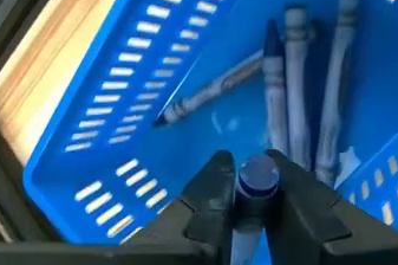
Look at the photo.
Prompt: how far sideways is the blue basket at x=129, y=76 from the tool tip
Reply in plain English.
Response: Should be 0.044 metres left.

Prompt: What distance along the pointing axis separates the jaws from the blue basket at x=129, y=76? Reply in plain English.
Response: 0.049 metres along the approach axis.

